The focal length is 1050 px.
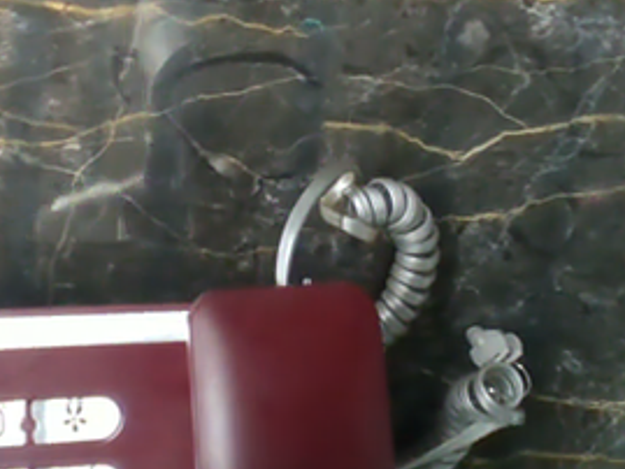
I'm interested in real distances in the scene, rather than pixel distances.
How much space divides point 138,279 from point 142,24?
0.073 m

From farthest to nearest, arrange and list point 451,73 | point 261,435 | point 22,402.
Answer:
point 451,73 → point 22,402 → point 261,435

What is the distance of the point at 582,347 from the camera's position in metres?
0.326

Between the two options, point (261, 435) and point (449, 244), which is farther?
point (449, 244)

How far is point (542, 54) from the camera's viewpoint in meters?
0.302

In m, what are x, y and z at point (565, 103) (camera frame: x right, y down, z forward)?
(0.074, -0.038, 0.307)

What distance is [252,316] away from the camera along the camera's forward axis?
21.4 cm

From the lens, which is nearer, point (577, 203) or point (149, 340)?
point (149, 340)

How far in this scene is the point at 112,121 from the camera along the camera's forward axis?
29.3 cm

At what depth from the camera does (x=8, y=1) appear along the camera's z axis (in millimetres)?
282

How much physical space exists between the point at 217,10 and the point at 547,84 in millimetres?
97

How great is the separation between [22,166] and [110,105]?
0.030 m

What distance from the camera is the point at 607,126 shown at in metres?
0.310

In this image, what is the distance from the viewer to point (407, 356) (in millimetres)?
320

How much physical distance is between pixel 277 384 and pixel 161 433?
70 mm

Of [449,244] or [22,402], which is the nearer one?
[22,402]

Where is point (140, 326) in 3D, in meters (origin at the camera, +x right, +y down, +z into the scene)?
(-0.044, 0.023, 0.266)

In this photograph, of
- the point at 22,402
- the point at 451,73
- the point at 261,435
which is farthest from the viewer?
the point at 451,73

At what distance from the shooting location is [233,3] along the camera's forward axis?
28.9cm

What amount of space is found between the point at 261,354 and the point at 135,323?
0.209 ft

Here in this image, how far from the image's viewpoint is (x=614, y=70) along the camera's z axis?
0.306 m

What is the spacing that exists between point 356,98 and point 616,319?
4.23 inches

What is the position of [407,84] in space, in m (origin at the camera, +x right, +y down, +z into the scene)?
(0.027, -0.043, 0.300)
